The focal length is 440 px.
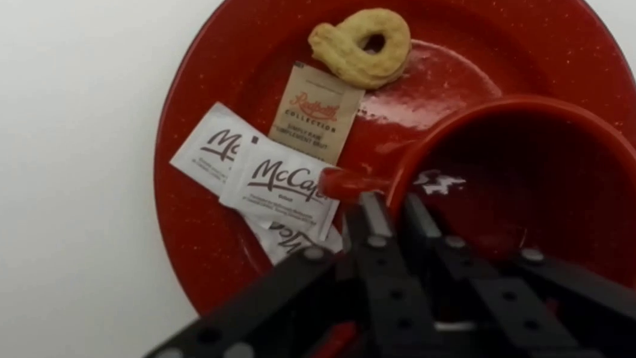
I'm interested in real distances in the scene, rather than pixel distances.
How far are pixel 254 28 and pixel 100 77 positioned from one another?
95 millimetres

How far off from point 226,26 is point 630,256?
207 mm

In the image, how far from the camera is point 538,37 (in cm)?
24.0

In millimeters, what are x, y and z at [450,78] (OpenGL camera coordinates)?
(76, 58, -255)

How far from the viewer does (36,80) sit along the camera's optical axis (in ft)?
0.82

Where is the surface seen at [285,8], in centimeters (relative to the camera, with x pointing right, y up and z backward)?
(-1.7, 9.2, -23.7)

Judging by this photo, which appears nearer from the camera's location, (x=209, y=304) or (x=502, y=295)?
(x=502, y=295)

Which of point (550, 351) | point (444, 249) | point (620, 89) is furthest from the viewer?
point (620, 89)

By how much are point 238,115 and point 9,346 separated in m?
0.20

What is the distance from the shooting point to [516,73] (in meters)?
0.25

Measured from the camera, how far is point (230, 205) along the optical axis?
0.25 metres

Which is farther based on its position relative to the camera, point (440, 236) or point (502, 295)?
point (440, 236)

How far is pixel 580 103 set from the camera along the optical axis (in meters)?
0.24

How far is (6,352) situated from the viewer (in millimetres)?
262

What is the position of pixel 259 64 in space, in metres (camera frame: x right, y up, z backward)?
(-0.032, 0.064, -0.243)

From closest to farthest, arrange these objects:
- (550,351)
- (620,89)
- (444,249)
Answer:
1. (550,351)
2. (444,249)
3. (620,89)

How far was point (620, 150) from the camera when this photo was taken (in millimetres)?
150

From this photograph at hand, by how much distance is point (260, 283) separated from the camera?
0.11 metres

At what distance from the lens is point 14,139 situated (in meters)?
0.25

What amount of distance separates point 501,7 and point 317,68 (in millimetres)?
104

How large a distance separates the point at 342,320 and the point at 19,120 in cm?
23.2

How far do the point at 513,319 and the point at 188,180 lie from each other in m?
0.19
